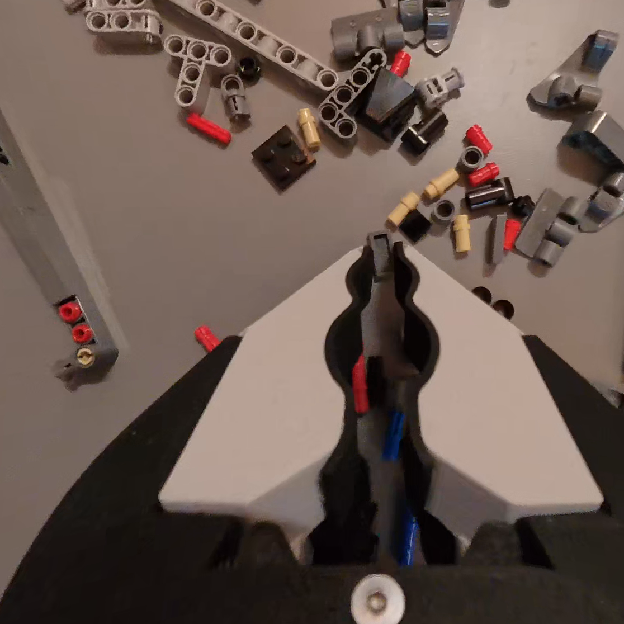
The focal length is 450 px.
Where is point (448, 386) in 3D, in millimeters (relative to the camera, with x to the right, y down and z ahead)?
(26, 13, 80)

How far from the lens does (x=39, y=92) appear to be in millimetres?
174

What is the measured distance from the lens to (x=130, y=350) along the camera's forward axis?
0.17 meters

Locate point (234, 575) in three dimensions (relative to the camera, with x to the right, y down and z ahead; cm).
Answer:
(-0.8, 3.0, 5.5)

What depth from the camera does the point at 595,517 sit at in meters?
0.06

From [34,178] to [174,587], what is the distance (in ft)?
0.54

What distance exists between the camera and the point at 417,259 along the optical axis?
4.66 inches

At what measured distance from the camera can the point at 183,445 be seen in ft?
0.25

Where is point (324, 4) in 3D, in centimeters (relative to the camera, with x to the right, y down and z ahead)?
(0.5, -10.9, 15.6)

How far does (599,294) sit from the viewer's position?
0.14 metres

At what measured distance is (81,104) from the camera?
17.2cm

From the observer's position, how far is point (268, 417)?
0.258 feet

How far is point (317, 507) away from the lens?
7.3cm
